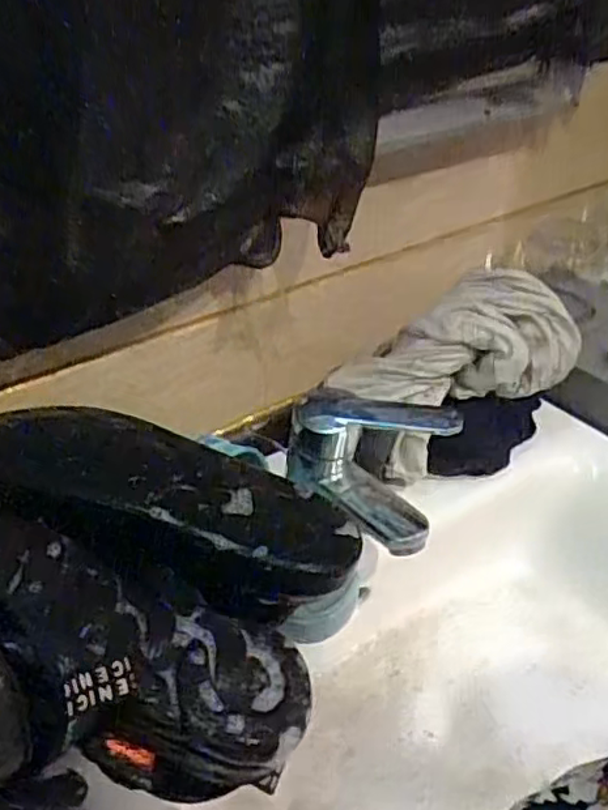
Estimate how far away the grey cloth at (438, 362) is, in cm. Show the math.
Edges: (358, 462), (568, 310)
True span: about 20.6 cm
Span in the image = sqrt((568 - 358)^2 + (462 - 310)^2) = 259 px
Focal length: about 740 px
Depth = focal length * true span / span in the image = 740 * 20.6 / 259 = 58.9 cm
